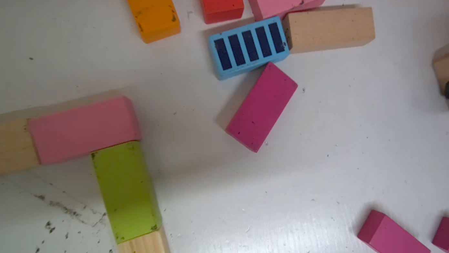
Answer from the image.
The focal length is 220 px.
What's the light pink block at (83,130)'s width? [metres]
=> 0.029 m
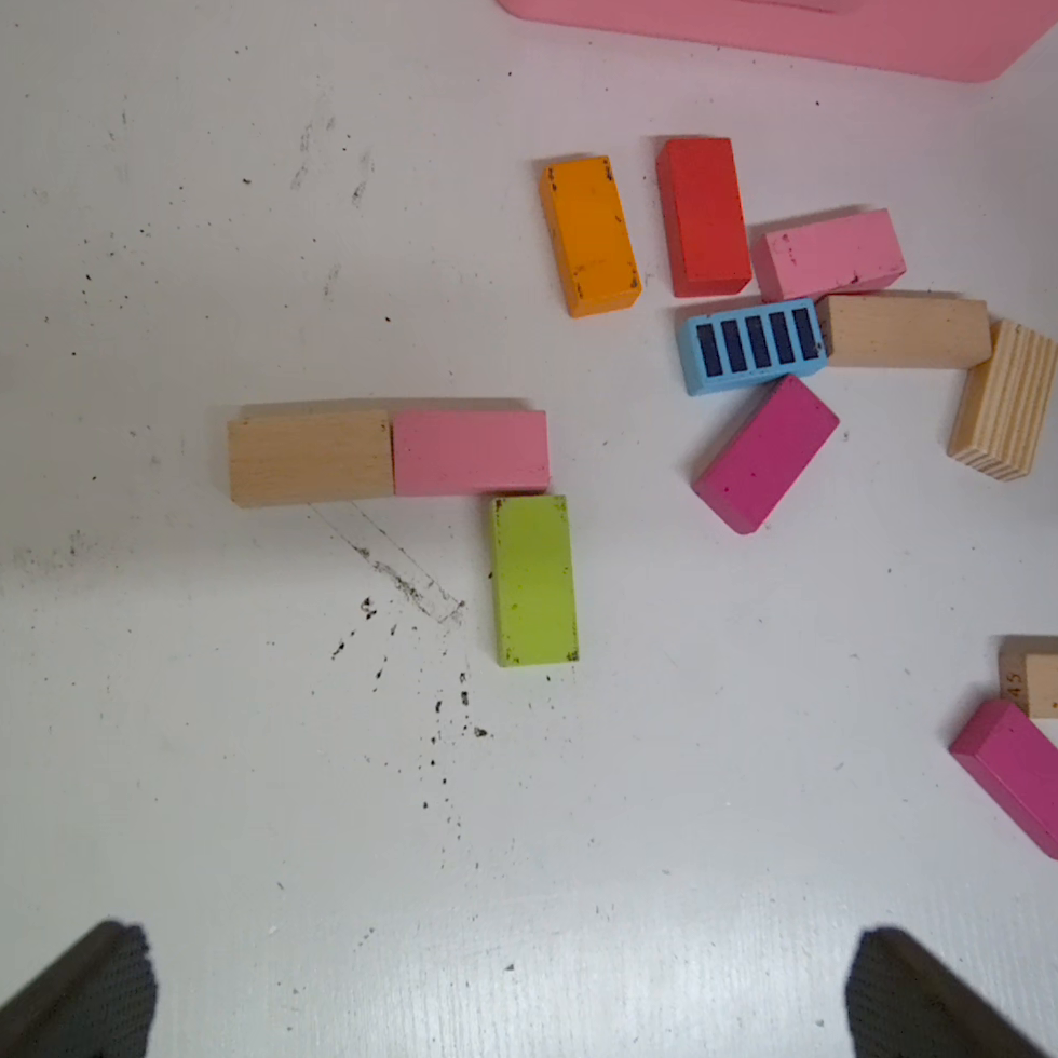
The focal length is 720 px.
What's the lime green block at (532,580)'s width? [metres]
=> 0.031 m
